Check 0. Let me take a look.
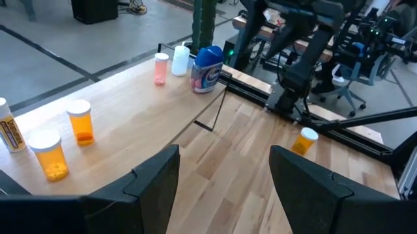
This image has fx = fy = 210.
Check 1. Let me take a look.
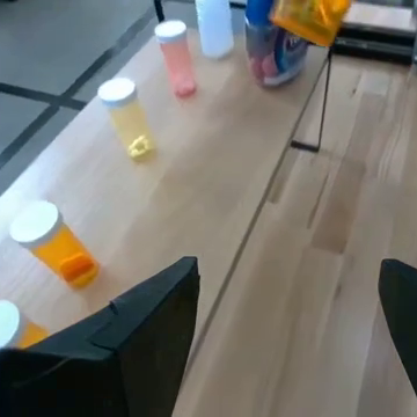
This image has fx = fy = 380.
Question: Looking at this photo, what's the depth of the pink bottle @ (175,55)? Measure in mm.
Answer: Around 324 millimeters

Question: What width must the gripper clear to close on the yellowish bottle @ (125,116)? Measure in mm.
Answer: Around 24 millimeters

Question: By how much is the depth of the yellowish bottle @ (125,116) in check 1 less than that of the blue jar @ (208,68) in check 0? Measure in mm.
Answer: 134 millimeters

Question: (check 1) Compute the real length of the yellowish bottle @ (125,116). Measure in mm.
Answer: Around 65 millimeters

